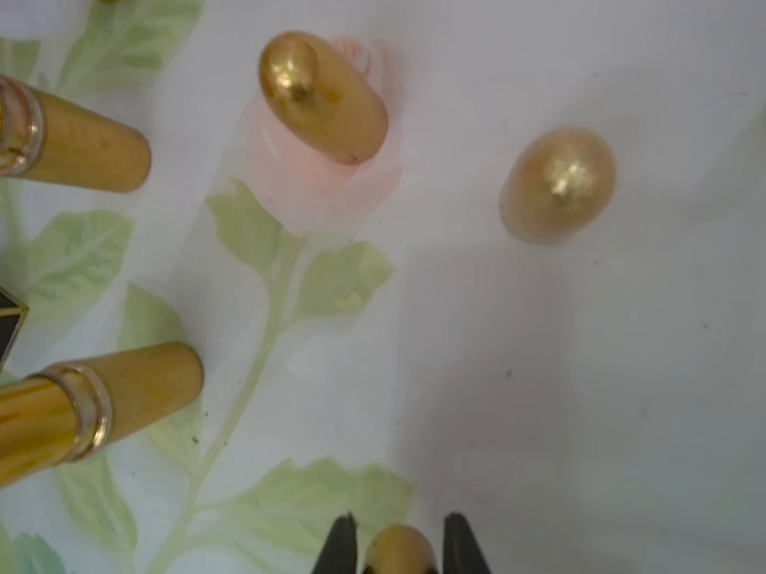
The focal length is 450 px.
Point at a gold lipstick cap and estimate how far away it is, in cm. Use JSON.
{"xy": [318, 92], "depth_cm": 8.6}
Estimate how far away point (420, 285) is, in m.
0.114
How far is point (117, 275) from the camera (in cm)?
12.9
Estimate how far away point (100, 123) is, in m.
0.112
